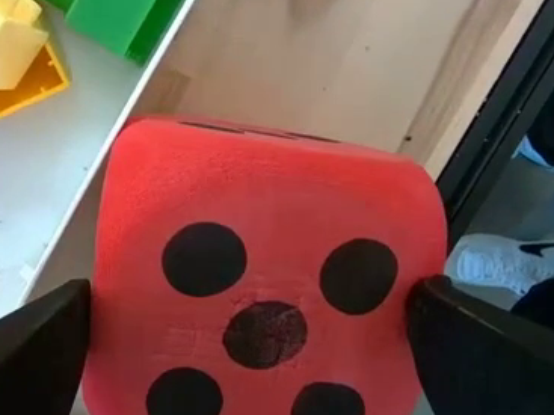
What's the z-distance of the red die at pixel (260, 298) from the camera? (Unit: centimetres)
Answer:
10.1
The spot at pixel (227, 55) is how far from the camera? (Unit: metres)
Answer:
0.161
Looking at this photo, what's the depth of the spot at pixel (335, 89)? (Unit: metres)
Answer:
0.171
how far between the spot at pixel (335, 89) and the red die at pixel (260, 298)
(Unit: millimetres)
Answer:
94
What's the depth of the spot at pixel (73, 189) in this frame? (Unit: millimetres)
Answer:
158
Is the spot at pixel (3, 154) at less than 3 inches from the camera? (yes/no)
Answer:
no
